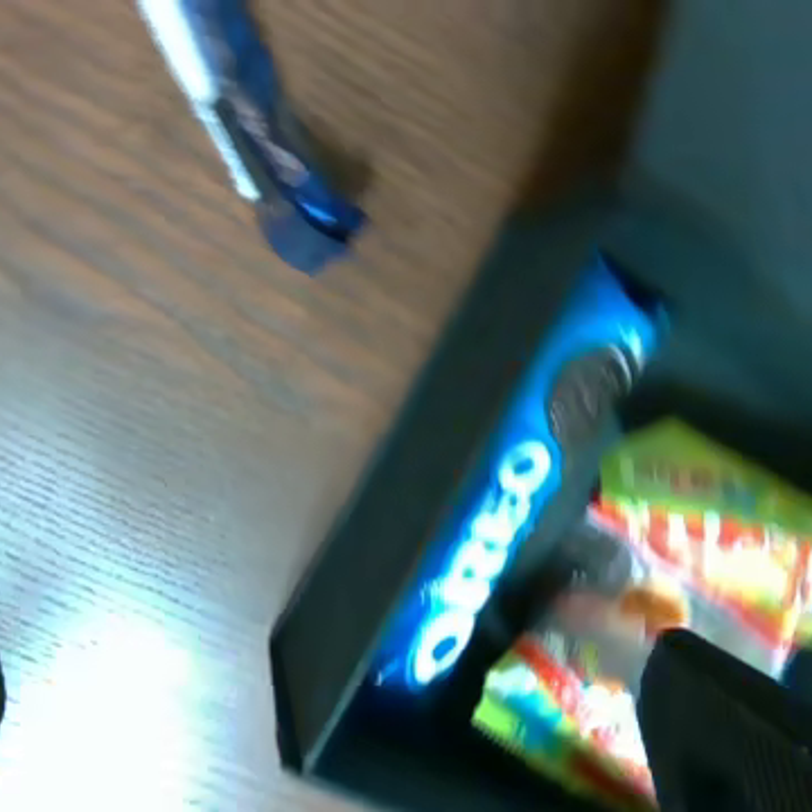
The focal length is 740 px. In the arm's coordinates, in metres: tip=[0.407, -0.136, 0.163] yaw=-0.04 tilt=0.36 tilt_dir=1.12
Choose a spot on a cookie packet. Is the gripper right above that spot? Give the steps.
Cookie packet: at (504, 531)
Where the gripper would land: (242, 438)
Error right in the image ≈ 0.079 m
Error up in the image ≈ -0.021 m
Image right, in the arm's axes = (cos(yaw), sin(yaw)) = (cos(-0.04), sin(-0.04)) = (0.999, -0.040)
Image up, in the arm's axes = (-sin(yaw), cos(yaw)) = (0.040, 0.999)
Move = error right · image right + error up · image up = 0.079 · (0.999, -0.040) + (-0.021) · (0.040, 0.999) = (0.078, -0.024) m
Goal = tip + move = (0.407, -0.136) + (0.078, -0.024) = (0.485, -0.160) m
Length of the move = √(0.078² + (-0.024)²) = 0.082 m
Lined up (within 0.02 m)? 0.082 ≥ 0.02, so no
